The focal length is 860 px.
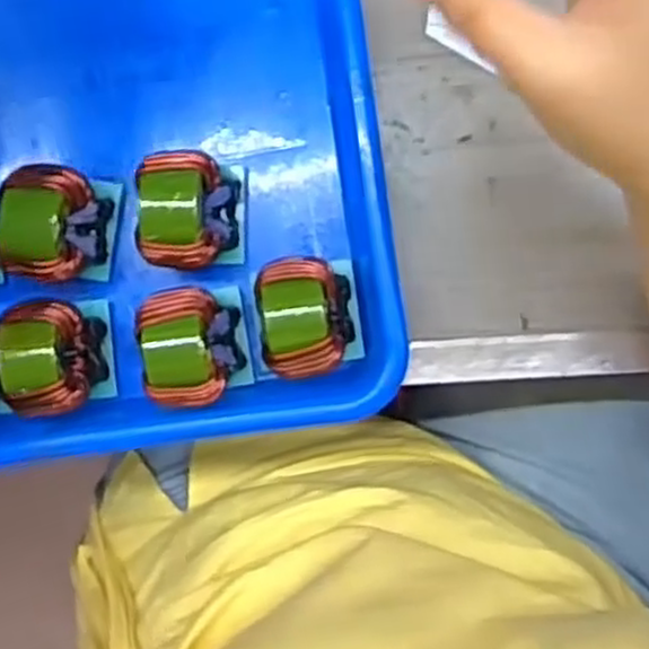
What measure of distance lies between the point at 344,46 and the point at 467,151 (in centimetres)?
7.1

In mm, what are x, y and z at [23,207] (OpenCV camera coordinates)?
(-124, -48, 351)

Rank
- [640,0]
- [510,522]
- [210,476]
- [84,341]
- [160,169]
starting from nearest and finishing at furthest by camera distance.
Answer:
[640,0] < [160,169] < [84,341] < [510,522] < [210,476]

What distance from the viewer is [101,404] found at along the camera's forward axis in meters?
0.394

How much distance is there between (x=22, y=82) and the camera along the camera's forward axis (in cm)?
40.0

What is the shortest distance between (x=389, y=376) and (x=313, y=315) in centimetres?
4.8

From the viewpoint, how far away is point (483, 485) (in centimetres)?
45.5

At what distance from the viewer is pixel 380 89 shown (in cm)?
38.1

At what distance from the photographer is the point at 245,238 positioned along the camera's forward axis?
38.7 centimetres

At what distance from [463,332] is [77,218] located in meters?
0.181

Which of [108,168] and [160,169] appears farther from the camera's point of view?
[108,168]

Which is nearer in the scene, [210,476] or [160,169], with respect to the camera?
[160,169]

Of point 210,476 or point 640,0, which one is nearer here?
point 640,0

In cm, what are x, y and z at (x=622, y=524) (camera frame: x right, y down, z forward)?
(17.1, 11.5, 49.9)

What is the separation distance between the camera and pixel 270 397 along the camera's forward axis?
1.279 feet

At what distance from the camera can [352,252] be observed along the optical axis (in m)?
0.378

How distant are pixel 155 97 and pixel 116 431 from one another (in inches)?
6.19

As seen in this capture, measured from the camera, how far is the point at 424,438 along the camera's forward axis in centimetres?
49.8

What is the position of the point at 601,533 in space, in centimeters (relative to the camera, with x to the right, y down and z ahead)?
(15.6, 11.8, 49.1)

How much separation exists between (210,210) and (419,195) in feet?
0.312

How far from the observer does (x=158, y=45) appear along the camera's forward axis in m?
0.401

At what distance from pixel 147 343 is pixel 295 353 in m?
0.060

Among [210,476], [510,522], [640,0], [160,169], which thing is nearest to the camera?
[640,0]
